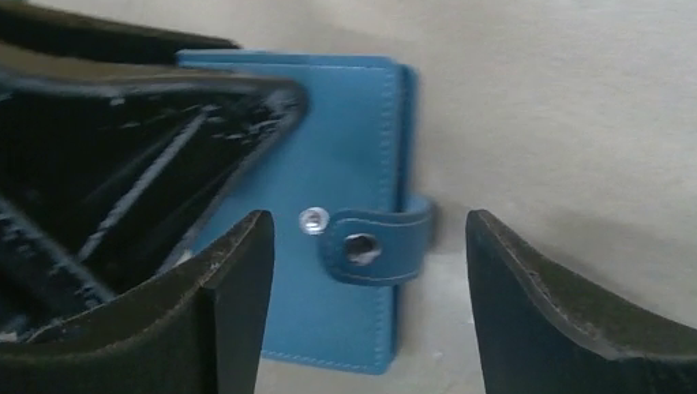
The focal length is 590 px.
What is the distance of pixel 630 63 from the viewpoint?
0.473ft

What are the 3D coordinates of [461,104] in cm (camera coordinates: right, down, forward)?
(3.4, -2.8, 17.4)

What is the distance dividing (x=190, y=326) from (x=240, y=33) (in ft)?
0.523

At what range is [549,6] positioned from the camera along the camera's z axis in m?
0.153

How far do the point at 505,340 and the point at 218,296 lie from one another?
0.050 m

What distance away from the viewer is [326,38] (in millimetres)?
198

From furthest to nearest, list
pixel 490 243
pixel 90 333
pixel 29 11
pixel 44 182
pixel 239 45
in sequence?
pixel 239 45 → pixel 29 11 → pixel 44 182 → pixel 490 243 → pixel 90 333

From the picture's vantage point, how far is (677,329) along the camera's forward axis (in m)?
0.076

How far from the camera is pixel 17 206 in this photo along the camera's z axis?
0.131 meters

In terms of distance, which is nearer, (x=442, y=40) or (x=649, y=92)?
(x=649, y=92)

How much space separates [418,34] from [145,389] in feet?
0.450

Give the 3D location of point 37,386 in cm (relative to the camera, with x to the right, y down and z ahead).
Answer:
(-2.4, 1.5, 4.8)

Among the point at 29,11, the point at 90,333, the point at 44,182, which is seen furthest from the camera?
the point at 29,11

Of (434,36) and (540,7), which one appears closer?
(540,7)

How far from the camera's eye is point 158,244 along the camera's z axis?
166 millimetres

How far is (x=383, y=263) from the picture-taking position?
173 mm

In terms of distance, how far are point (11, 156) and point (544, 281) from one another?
11.5cm

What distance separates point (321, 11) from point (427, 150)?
60mm

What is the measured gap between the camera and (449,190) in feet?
0.601

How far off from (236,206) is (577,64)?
0.377 ft

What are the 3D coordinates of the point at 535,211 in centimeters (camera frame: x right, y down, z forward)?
(5.4, 0.4, 16.8)

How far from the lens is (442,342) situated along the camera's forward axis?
197 millimetres

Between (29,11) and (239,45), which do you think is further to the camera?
(239,45)
